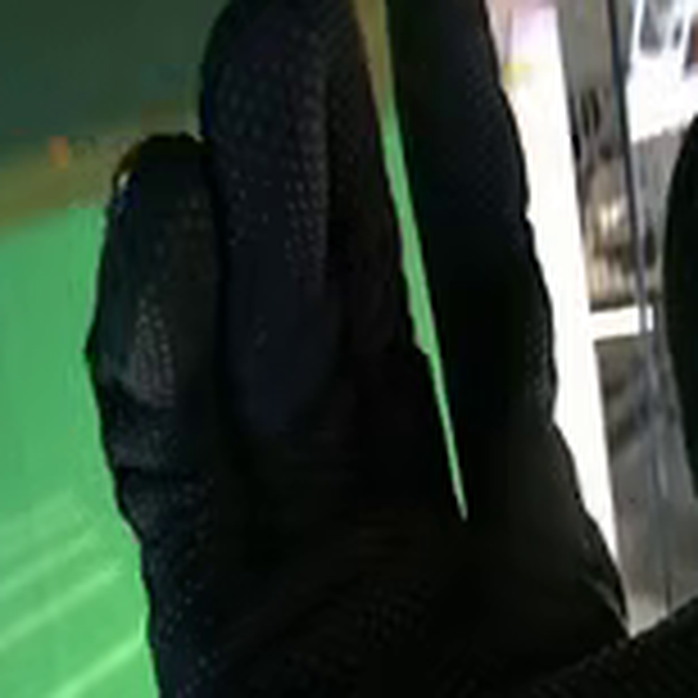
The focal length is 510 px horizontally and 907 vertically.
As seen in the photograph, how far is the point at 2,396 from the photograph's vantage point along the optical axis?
28.13 inches

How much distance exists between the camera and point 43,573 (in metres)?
0.73

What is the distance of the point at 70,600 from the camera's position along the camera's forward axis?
744 mm

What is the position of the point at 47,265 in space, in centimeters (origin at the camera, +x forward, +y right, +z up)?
(74.5, -43.4, 6.8)

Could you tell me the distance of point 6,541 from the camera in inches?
28.05

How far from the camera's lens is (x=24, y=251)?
733 mm

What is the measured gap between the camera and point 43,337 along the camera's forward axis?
740mm

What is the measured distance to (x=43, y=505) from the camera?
0.73 meters

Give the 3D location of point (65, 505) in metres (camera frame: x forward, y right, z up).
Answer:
(0.740, -0.405, -0.126)

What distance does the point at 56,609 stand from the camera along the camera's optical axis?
0.74 meters

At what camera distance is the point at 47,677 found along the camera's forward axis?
728mm
